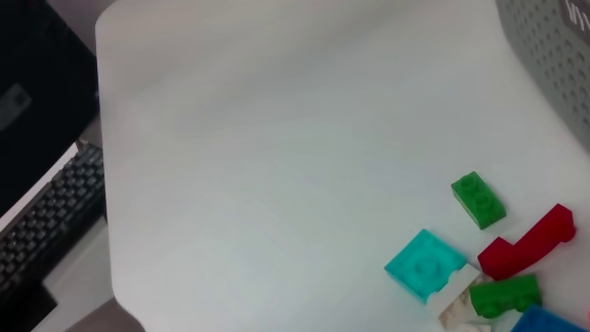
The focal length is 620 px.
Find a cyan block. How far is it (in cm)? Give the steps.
Location: (429, 262)
Opposite edges: (404, 286), (446, 243)
Apparent span = sqrt((446 - 404)^2 + (286 - 243)^2) = 60 px
Physical span ≈ 3.2 cm
Depth = focal length * physical span / apparent span = 620 * 3.2 / 60 = 33.1 cm
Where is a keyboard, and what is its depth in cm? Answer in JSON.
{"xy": [41, 219], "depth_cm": 84.1}
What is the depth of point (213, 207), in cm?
44.2
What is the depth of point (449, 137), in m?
0.387
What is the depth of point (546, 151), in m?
0.353
